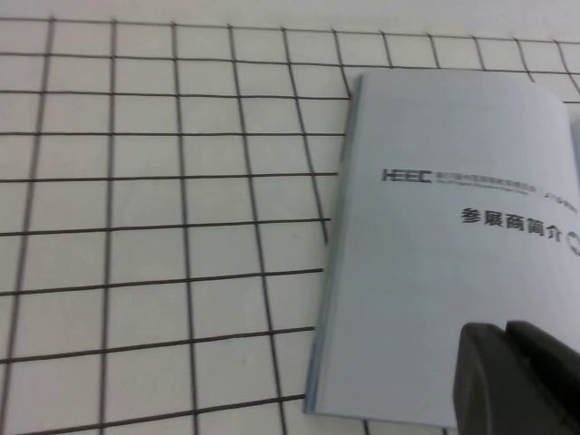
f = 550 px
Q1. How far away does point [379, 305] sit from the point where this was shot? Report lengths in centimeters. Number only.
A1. 36.6

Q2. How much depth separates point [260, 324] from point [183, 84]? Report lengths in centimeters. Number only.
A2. 9.1

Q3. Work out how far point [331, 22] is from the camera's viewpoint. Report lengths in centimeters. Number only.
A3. 48.6

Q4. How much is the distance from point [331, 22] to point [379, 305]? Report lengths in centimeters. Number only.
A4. 26.3

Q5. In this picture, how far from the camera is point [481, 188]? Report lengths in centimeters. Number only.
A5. 42.5

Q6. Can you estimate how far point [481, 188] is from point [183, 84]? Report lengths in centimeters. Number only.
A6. 24.6

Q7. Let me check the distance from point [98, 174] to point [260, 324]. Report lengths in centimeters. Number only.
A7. 15.1

